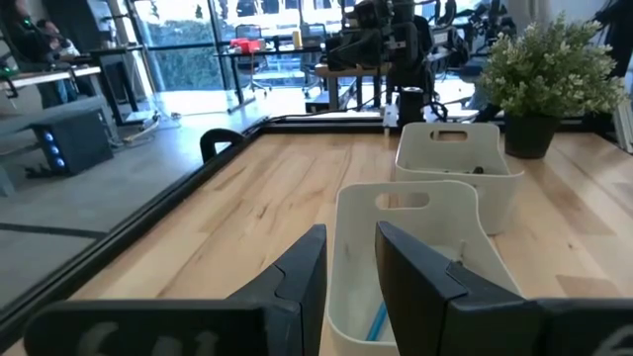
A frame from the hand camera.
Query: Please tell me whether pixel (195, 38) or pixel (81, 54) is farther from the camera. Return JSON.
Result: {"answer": "pixel (195, 38)"}
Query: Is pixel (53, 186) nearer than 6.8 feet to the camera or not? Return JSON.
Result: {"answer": false}
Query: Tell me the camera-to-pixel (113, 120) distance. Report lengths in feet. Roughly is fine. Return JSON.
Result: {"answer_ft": 12}
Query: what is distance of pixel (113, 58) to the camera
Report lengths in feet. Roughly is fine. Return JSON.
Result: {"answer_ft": 12}
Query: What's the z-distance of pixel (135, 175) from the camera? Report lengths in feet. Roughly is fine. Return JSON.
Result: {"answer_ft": 9}
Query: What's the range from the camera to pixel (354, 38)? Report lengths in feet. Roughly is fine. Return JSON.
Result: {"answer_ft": 2}
